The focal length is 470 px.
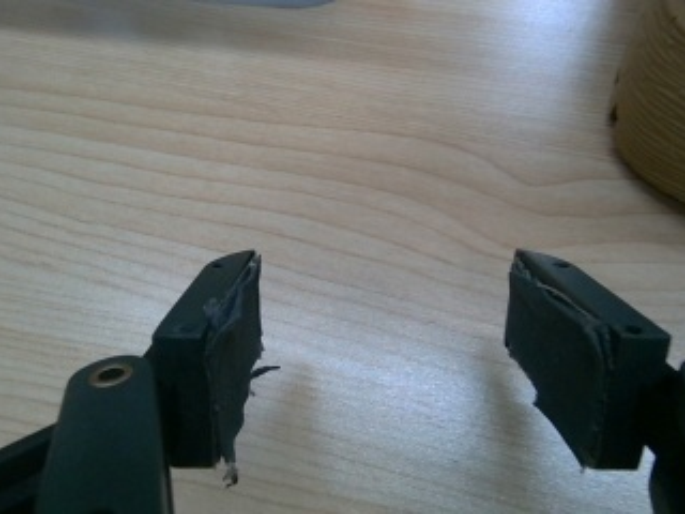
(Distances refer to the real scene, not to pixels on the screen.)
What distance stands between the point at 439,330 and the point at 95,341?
98mm

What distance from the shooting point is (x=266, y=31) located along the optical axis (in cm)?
20.5

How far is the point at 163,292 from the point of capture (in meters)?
0.140

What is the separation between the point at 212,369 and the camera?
6.8cm

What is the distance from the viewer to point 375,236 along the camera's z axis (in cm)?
14.2

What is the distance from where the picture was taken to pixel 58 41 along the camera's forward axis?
8.63 inches

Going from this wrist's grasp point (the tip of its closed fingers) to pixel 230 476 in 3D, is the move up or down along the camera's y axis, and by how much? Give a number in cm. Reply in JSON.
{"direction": "down", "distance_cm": 4.6}

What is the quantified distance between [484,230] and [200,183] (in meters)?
0.096

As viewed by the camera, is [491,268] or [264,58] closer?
[491,268]

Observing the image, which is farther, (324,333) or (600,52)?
(600,52)

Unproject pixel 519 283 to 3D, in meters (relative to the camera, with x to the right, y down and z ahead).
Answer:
(0.035, 0.005, 0.091)

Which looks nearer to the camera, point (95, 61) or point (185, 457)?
point (185, 457)

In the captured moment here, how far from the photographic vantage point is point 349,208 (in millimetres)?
149

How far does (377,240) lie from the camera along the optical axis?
14.1cm

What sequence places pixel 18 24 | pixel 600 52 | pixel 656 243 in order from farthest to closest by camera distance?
pixel 18 24, pixel 600 52, pixel 656 243

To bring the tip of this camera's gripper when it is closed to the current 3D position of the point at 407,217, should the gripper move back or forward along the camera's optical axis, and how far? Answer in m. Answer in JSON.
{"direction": "forward", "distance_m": 0.032}

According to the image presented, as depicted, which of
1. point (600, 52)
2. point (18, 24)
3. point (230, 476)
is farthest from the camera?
point (18, 24)

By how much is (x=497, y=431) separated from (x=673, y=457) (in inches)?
2.00

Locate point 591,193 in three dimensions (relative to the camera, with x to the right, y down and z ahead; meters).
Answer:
(0.077, -0.019, 0.142)

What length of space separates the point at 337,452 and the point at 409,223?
0.069m

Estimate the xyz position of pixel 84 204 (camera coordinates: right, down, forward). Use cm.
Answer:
(-9.0, -1.8, 16.2)

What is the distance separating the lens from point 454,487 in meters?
0.105

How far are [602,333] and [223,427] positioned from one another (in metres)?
0.058

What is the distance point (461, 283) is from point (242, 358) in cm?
7.1

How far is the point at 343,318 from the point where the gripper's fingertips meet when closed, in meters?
0.022

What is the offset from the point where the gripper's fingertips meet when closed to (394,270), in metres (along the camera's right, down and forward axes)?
(0.006, -0.002, 0.023)

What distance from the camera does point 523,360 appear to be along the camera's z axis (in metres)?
0.097
